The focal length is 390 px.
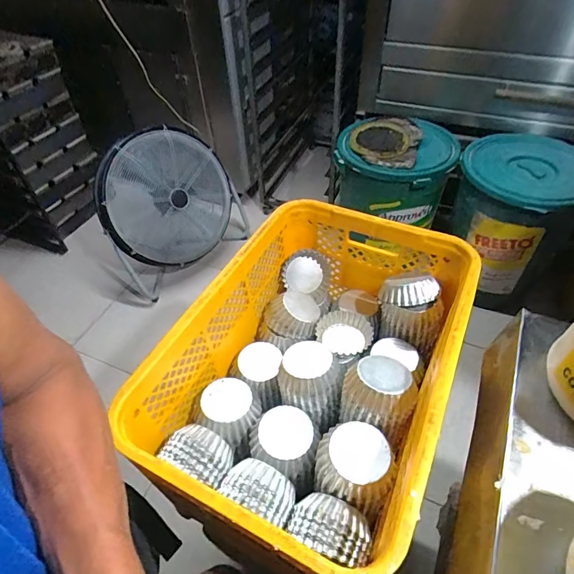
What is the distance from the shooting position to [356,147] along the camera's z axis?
1.53 meters

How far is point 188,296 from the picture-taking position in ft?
5.85

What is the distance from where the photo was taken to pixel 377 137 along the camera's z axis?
5.394ft

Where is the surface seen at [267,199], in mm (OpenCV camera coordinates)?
(-103, -468, 2111)

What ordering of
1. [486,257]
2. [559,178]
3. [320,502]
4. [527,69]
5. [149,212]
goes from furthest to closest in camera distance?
[527,69] > [149,212] > [486,257] > [559,178] > [320,502]

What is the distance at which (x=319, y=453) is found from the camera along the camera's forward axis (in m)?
0.52

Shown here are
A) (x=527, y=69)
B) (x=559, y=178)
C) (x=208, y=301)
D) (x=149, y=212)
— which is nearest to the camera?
(x=208, y=301)

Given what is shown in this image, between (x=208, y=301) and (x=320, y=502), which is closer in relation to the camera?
(x=320, y=502)

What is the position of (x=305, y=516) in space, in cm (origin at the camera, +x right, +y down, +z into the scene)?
(2.2, 27.4, 47.0)

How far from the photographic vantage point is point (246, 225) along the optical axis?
2.04 m

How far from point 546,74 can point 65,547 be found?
8.686 ft

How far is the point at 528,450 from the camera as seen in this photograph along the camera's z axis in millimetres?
440

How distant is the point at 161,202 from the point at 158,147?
21.5 centimetres

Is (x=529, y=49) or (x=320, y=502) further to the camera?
(x=529, y=49)

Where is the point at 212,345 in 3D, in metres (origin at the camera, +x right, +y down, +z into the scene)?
(-0.118, 0.093, 0.622)

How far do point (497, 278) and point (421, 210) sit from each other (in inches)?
17.18

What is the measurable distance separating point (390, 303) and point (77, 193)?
191.3 cm

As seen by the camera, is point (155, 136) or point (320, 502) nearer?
point (320, 502)

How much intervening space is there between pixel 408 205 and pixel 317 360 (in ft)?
3.50

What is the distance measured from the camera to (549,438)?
458 millimetres

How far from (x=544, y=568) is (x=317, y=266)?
0.58 m

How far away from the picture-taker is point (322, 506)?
47.9cm

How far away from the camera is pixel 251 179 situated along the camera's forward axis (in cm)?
205.4
